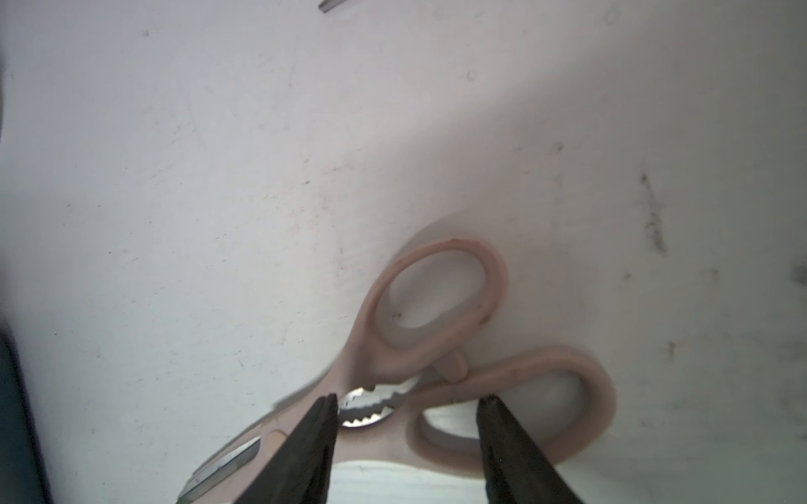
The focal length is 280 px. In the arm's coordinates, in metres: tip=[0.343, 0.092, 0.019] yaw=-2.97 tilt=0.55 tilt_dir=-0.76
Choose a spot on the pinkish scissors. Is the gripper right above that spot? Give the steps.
Pinkish scissors: pixel (382, 434)
Where the gripper would land: (408, 404)
Error right in the image: about -0.010 m
Error up in the image: about -0.012 m
Image right, in the arm's axes = (cos(yaw), sin(yaw)) = (cos(-2.97), sin(-2.97)) = (-0.985, -0.171)
Image up, in the arm's axes = (-sin(yaw), cos(yaw)) = (0.171, -0.985)
Move = error right * image right + error up * image up = -0.010 * (-0.985, -0.171) + (-0.012) * (0.171, -0.985) = (0.008, 0.014) m
Target = tip + move = (0.343, 0.092) + (0.008, 0.014) = (0.351, 0.106) m
Length of the move = sqrt(0.008^2 + 0.014^2) = 0.016 m
Lined up (within 0.02 m)? 0.016 < 0.02, so yes
